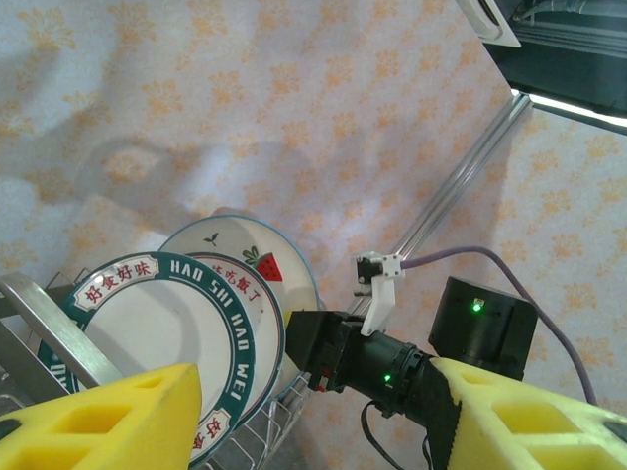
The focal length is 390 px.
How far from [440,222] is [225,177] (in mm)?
523

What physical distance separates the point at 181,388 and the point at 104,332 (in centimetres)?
28.8

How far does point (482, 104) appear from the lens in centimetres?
83.0

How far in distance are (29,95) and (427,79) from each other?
0.630 metres

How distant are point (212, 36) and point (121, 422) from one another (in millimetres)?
561

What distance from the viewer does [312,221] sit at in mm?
784

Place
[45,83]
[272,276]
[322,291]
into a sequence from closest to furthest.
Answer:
[272,276] → [45,83] → [322,291]

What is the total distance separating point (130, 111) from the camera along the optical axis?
526 mm

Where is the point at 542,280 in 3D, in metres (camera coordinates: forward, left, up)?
(0.729, -0.428, -0.085)

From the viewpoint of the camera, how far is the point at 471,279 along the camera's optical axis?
0.825 m

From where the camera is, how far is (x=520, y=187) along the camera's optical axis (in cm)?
81.1

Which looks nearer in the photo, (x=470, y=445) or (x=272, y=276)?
(x=470, y=445)

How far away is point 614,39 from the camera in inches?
108.15

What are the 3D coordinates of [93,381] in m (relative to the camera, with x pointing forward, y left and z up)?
(0.236, 0.136, -0.091)

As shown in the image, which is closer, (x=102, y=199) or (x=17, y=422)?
(x=17, y=422)

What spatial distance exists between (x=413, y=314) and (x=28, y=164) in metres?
0.771

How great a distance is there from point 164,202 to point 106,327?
1.067 ft

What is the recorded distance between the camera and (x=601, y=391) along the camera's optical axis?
24.45 inches

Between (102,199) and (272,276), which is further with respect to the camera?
(102,199)

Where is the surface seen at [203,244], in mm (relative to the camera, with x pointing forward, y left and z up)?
(432, 122, -11)

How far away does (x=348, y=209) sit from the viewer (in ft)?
2.665

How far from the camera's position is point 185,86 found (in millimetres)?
543

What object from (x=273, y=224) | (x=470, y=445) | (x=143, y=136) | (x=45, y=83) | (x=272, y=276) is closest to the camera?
(x=470, y=445)
